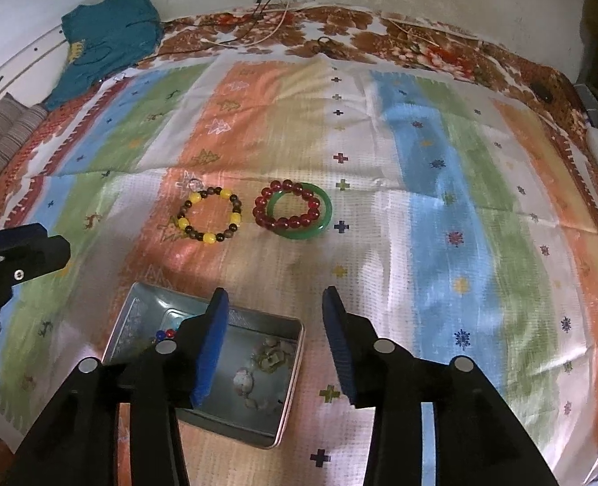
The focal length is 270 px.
What's the range from the camera to the point at (80, 199), in cm?
30.6 cm
please estimate depth for the point at (284, 118)
I need it in cm.
39.6 cm
How much distance separates the camera from the point at (325, 190), in cm?
31.7 cm
Please compare the point at (508, 224) and the point at (397, 28) and say which is nearer to the camera.
The point at (508, 224)
